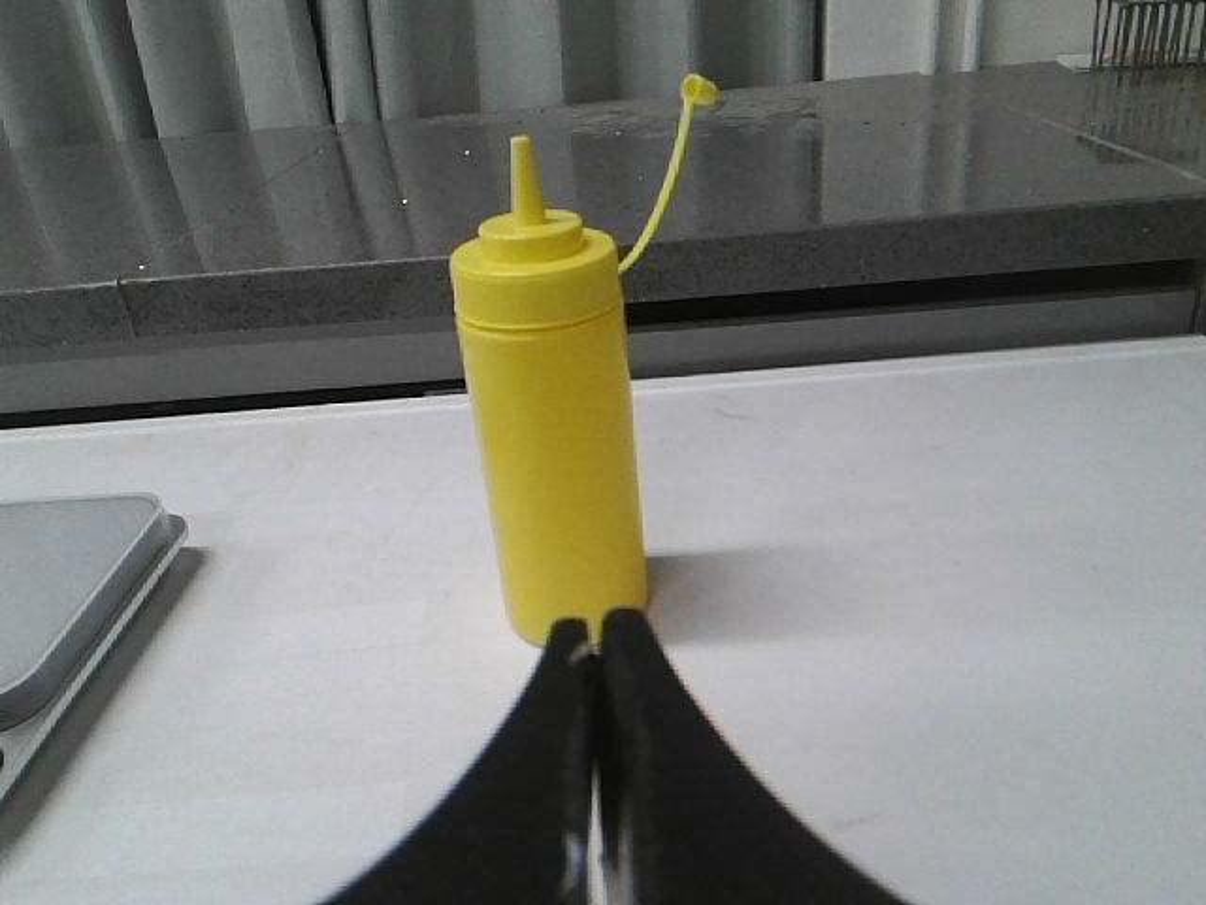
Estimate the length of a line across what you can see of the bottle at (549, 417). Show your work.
Real size ≈ 18.0 cm
Endpoints: (531, 641), (567, 211)
Apparent size = √((567 - 531)² + (641 - 211)²) = 432 px
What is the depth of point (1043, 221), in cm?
57.9
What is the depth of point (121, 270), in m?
0.626
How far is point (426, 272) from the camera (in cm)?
59.9
